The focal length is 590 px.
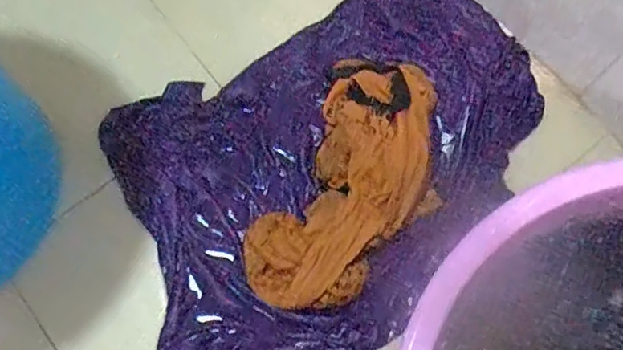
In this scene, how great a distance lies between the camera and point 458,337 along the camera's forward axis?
43.3 centimetres

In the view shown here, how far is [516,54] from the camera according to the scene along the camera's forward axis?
0.647m

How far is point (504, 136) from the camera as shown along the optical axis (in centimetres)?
62.5

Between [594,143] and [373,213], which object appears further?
[594,143]

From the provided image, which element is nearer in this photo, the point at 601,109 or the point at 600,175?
the point at 600,175

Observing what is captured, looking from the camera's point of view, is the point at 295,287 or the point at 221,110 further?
the point at 221,110

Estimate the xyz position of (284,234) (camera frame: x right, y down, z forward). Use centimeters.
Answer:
(-2.7, 5.9, 58.3)

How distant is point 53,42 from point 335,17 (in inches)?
13.80

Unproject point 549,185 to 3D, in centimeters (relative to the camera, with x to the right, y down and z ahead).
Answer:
(18.6, 0.8, 46.2)

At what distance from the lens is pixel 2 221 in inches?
21.49

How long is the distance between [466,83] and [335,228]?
8.85 inches

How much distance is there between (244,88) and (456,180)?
245 millimetres

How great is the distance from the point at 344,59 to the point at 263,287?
0.832 ft

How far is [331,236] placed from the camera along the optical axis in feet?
1.852

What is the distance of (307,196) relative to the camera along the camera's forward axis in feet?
2.020

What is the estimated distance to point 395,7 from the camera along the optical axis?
668 mm

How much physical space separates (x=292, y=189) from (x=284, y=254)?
0.075 meters

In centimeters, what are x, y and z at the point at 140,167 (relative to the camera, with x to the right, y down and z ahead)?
(-17.9, -0.8, 61.7)

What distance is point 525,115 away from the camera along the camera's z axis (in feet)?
2.063

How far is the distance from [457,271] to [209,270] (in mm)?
258

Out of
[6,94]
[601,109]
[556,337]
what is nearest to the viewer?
[556,337]

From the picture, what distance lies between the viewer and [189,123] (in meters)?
0.630

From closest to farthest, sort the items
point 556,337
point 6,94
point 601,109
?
point 556,337, point 6,94, point 601,109
